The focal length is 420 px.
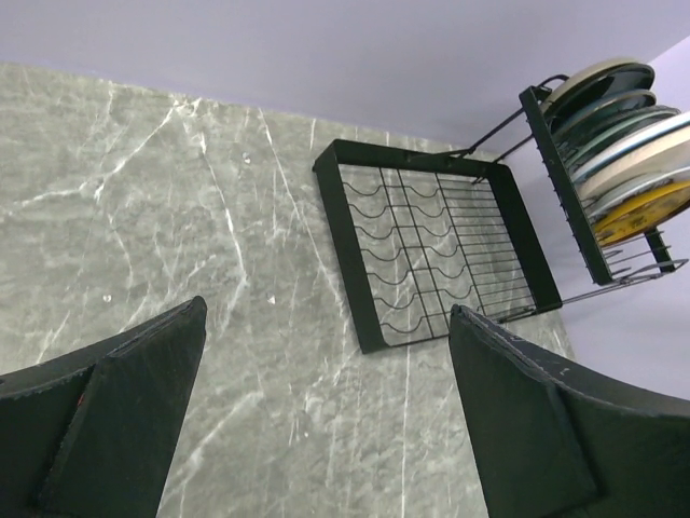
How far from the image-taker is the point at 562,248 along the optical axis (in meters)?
0.853

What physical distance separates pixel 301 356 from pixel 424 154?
14.44 inches

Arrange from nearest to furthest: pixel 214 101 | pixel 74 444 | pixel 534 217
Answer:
1. pixel 74 444
2. pixel 214 101
3. pixel 534 217

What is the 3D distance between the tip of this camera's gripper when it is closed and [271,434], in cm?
35.6

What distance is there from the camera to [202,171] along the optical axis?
0.526 meters

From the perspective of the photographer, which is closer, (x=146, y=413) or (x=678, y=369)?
(x=146, y=413)

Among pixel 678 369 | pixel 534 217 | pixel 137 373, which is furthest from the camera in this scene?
pixel 534 217

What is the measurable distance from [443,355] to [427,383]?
5.7 cm

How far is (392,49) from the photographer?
573 mm

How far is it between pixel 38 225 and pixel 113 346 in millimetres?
399

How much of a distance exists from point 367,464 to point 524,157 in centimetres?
72.5

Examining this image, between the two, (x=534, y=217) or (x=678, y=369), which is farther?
(x=534, y=217)

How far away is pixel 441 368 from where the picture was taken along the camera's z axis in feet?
2.019

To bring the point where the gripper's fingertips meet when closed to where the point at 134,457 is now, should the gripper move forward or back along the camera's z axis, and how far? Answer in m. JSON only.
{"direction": "back", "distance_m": 0.050}

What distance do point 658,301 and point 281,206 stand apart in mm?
660

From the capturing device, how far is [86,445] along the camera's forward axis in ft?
0.268

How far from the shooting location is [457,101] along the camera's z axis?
71.5cm

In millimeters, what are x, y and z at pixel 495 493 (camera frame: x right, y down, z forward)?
(38, 58, 104)

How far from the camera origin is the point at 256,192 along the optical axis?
1.830ft

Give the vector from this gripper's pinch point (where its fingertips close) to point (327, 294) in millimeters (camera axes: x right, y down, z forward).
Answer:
(-16, 25, 410)

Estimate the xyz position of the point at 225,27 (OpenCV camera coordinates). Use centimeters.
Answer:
(-13.6, -27.0, 48.3)

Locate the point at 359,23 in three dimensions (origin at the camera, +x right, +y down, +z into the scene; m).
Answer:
(0.020, -0.296, 0.520)

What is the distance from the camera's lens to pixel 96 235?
43.4 centimetres

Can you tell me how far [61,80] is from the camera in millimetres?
474

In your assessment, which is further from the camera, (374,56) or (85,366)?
(374,56)

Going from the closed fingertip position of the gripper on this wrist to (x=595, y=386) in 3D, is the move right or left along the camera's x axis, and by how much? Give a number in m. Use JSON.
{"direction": "right", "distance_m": 0.053}

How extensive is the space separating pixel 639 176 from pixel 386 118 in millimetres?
388
